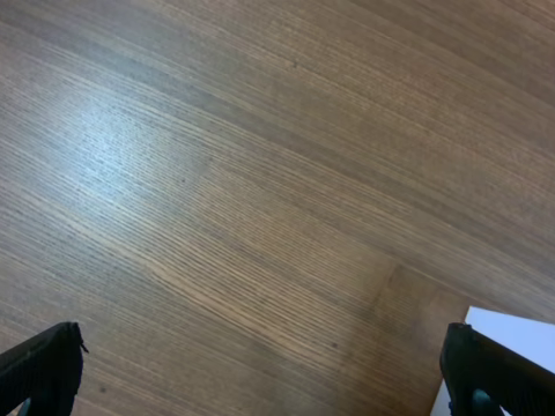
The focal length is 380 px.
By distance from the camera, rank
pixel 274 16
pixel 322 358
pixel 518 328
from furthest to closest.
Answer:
pixel 274 16
pixel 322 358
pixel 518 328

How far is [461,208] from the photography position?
0.308 m

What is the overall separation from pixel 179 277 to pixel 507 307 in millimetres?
257

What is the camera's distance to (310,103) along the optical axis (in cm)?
30.5

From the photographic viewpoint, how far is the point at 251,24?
1.011 feet

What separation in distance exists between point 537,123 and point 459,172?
8.7 centimetres

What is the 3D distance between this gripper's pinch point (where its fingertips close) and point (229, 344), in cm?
19.0

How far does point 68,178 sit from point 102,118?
0.052 meters

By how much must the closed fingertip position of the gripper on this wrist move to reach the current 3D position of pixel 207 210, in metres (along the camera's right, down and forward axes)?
(-0.049, -0.032, 0.188)

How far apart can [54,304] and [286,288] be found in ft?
0.546

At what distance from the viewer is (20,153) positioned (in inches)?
10.68

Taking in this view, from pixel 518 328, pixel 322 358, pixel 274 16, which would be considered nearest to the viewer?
pixel 518 328

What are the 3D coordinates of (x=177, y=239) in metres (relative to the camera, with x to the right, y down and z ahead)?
(-0.075, 0.024, 0.277)

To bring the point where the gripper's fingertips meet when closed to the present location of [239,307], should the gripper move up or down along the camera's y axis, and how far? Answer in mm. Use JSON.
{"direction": "down", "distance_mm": 40}

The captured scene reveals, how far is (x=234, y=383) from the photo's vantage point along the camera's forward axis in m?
0.268

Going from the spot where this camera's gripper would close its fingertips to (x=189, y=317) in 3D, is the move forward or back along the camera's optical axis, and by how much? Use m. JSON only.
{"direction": "forward", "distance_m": 0.175}

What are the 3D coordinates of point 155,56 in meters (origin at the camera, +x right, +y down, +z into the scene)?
(-0.097, -0.121, 0.295)

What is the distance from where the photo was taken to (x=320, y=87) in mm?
308

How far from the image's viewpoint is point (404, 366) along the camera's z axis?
0.284 metres

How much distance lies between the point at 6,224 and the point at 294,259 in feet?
0.694

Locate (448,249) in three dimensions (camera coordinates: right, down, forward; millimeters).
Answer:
(135, 33, 302)

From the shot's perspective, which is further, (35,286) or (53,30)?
(53,30)

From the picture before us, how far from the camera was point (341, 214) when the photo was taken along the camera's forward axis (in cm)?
29.5

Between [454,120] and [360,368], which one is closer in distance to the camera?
[360,368]

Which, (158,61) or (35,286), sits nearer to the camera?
(35,286)

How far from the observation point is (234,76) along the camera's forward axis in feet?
0.985

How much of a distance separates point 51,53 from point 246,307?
248 mm
